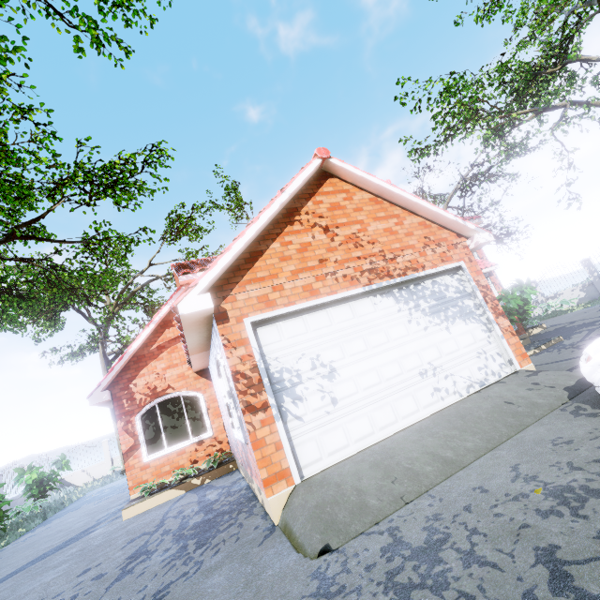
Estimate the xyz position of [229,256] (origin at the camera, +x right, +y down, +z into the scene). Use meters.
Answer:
(-1.16, -0.71, 4.91)

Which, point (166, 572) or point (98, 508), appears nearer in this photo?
point (166, 572)

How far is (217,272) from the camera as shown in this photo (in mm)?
4754

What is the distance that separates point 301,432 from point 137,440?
6.76 meters

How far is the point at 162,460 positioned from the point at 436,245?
377 inches

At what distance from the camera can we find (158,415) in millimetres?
9273

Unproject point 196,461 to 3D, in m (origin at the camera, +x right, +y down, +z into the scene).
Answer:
(-3.15, 4.92, 9.12)

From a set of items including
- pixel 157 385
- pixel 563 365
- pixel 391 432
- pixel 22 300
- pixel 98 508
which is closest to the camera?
pixel 391 432

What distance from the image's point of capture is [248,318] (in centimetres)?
491

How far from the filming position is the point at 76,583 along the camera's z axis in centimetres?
462

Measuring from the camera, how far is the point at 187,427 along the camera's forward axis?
9.40 meters

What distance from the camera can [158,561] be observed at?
432cm

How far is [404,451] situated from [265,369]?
7.80ft

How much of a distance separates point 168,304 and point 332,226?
22.3 feet

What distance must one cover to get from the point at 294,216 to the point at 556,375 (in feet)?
18.6

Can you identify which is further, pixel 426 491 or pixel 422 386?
pixel 422 386

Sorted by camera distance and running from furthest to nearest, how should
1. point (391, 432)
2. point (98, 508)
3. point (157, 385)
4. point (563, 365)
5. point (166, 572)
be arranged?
1. point (98, 508)
2. point (157, 385)
3. point (563, 365)
4. point (391, 432)
5. point (166, 572)

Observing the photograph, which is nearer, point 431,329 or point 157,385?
point 431,329

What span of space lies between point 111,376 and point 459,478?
934 centimetres

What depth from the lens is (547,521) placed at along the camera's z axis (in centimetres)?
237

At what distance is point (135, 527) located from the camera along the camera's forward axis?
6.48 meters

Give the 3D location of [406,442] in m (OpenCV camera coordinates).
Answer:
(1.61, 2.17, 4.55)

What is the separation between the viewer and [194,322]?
16.3 ft
